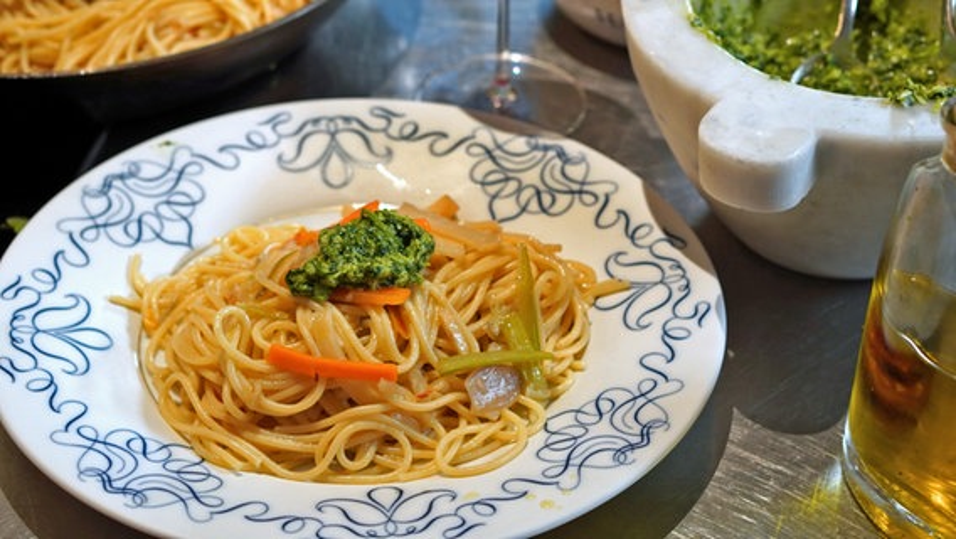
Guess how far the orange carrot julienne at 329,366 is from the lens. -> about 22.7 inches
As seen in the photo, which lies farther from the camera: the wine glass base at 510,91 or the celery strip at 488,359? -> the wine glass base
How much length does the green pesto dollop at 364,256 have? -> about 2.1 inches
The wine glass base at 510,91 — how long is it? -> about 3.0 inches
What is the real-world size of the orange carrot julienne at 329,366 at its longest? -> about 1.8 inches
